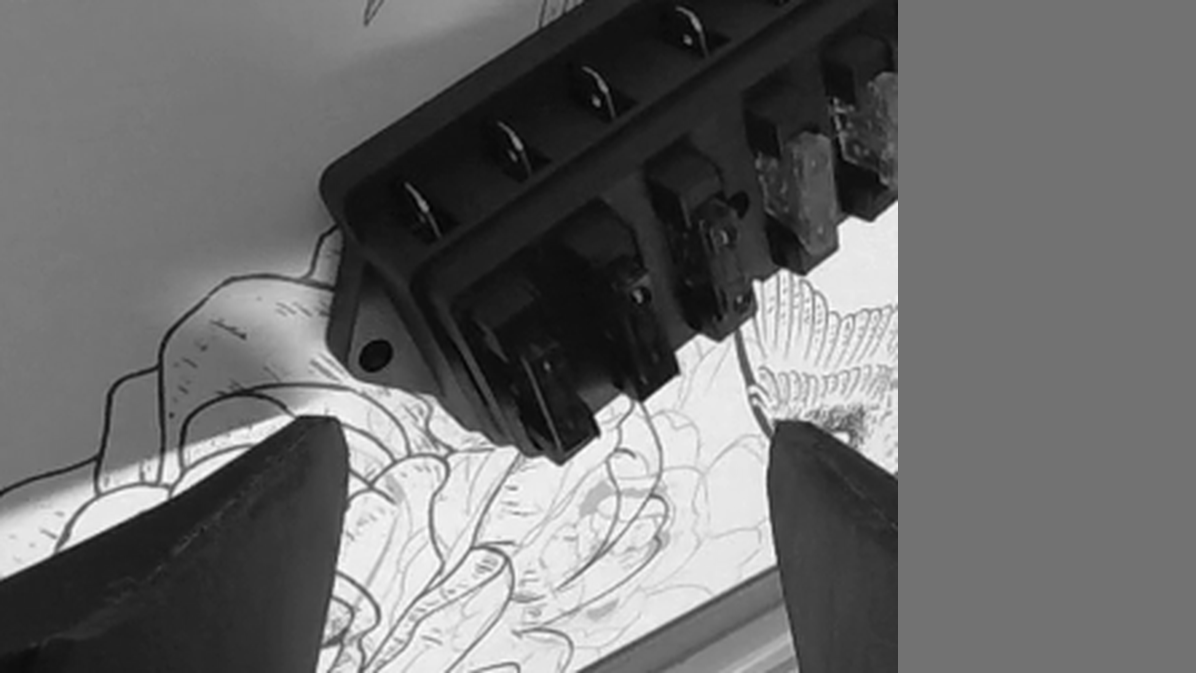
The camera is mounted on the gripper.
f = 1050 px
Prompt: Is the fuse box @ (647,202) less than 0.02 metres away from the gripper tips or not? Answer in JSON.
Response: {"estimate": false}

